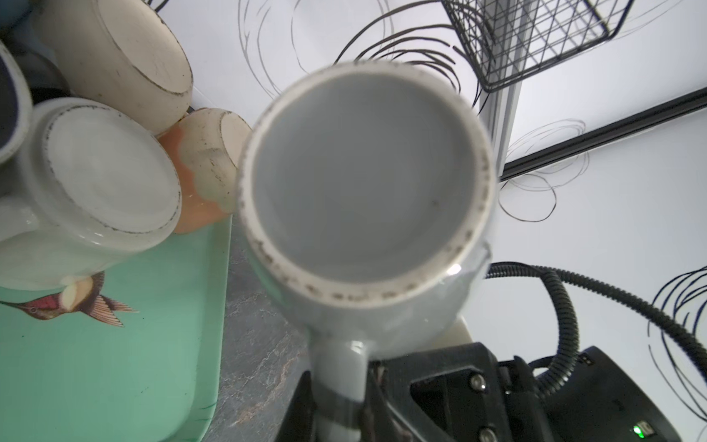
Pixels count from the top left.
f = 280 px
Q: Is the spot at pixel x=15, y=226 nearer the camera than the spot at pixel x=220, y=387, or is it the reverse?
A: the spot at pixel x=15, y=226
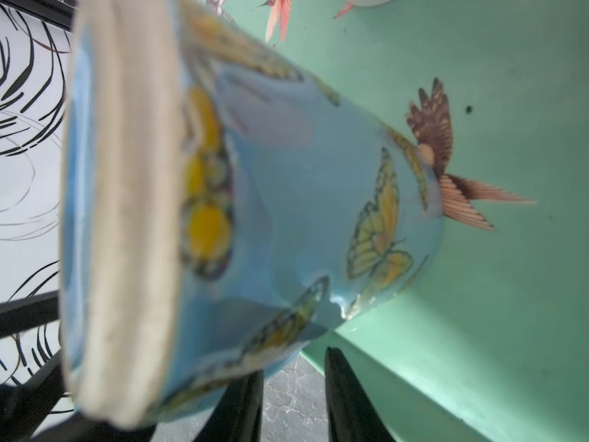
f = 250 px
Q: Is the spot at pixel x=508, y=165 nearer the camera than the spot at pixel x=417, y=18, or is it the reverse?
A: the spot at pixel x=508, y=165
